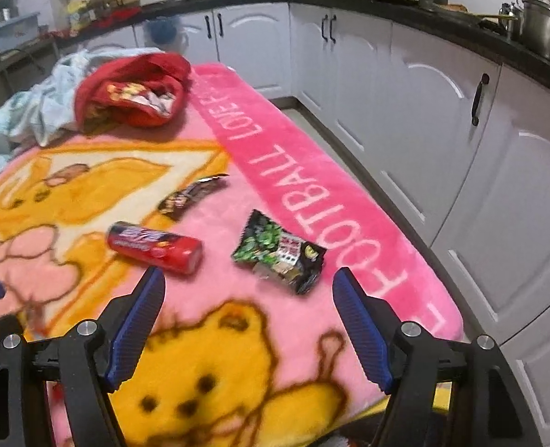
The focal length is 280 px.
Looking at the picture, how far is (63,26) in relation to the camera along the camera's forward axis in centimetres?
106.8

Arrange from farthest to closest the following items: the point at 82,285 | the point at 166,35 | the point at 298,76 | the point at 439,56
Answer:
the point at 298,76 > the point at 166,35 > the point at 439,56 > the point at 82,285

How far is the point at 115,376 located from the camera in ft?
0.200

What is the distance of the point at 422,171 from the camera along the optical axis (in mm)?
758

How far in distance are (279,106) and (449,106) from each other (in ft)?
3.926

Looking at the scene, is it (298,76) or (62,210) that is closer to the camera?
(62,210)

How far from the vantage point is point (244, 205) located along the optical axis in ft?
0.958

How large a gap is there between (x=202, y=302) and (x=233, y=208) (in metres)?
0.110

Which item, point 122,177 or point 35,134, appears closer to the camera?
point 122,177

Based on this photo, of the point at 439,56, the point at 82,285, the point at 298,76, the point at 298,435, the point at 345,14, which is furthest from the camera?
the point at 298,76

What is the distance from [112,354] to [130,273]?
188 millimetres

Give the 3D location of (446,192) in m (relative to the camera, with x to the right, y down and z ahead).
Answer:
(0.478, -0.074, 0.676)

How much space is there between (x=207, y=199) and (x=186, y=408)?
8.27 inches

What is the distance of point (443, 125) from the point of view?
0.616m

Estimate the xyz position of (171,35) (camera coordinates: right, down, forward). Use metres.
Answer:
(-0.490, -0.911, 1.085)

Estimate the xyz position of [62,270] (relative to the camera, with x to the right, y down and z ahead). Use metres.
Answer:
(-0.215, 0.054, 0.228)

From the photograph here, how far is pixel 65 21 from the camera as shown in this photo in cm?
108.2

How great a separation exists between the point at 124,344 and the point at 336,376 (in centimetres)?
15.3

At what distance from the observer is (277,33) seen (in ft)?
4.154

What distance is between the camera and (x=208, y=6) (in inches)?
42.20

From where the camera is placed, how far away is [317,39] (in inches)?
42.17

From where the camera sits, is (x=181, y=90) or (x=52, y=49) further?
(x=52, y=49)

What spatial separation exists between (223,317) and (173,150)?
25.6cm
